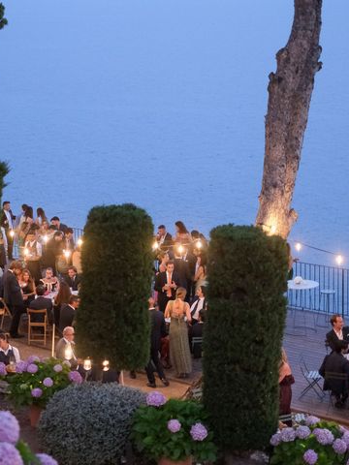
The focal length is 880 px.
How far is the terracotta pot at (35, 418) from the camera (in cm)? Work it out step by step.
Edge pixels: (37, 405), (31, 427)
Actual size ≈ 24.2 cm
Apparent size = √((37 − 31)² + (427 − 405)²) = 23 px
Depth = focal length × actual size ÷ apparent size = 880 × 24.2 ÷ 23 = 925.9 cm
